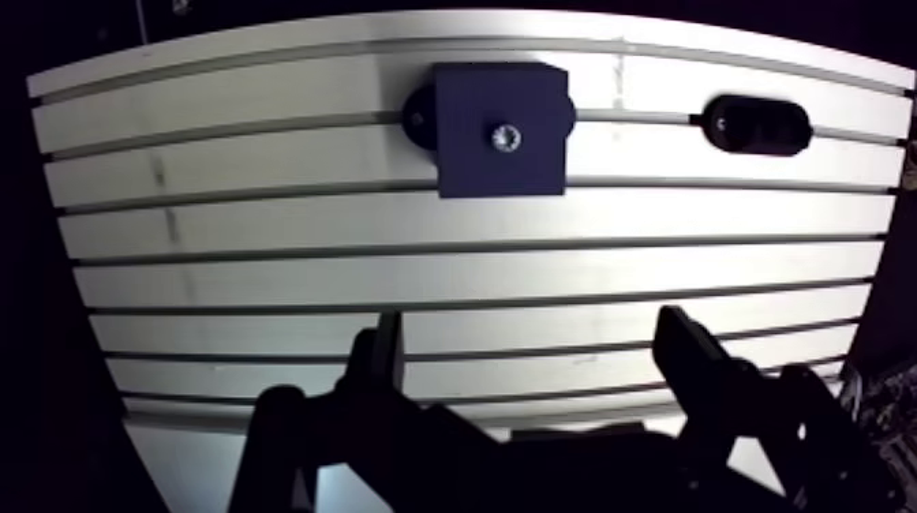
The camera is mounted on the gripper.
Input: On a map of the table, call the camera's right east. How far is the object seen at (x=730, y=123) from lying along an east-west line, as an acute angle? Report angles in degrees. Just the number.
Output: 5
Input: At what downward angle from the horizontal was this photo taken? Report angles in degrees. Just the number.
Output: 64
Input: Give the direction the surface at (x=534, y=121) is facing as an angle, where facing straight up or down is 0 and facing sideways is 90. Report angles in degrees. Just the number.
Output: 1
